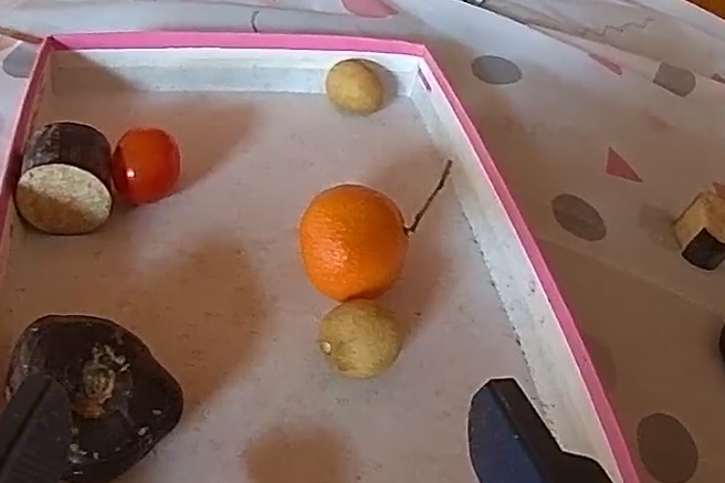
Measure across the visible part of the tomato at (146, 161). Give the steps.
True size ≈ 2.9 cm
Endpoints: (146, 127), (146, 205)
Size in the image = 205 − 127 = 78 px
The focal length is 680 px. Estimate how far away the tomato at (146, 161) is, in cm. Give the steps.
Distance from the camera = focal length × true size / size in the image = 680 × 2.9 / 78 = 25.3 cm
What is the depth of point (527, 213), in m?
0.285
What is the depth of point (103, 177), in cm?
23.3
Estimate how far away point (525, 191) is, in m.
0.298
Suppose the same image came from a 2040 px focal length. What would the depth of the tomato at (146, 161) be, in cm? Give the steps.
Distance from the camera = focal length × true size / size in the image = 2040 × 2.9 / 78 = 75.8 cm
